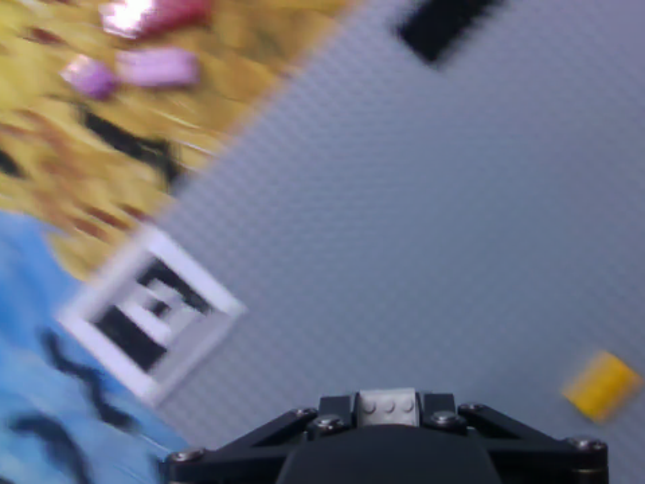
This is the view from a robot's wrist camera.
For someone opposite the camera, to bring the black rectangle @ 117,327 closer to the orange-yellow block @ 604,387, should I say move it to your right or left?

Left

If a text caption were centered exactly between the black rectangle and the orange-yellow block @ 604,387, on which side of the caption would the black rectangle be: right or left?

Left

